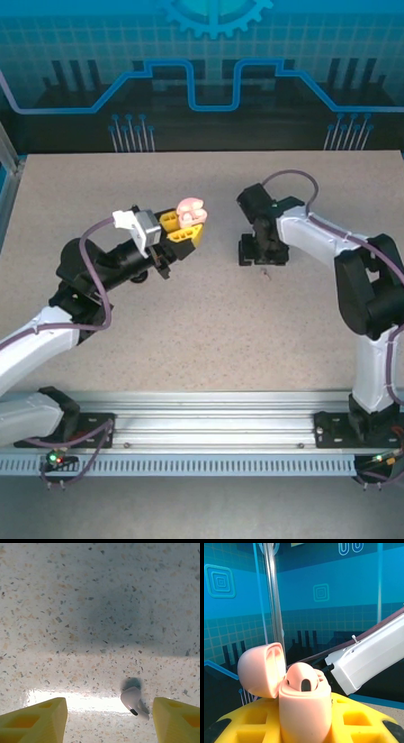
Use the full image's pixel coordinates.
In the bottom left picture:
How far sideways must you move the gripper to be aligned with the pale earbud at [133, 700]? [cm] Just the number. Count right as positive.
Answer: +1.9
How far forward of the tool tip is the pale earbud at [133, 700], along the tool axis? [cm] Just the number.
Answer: 2.3
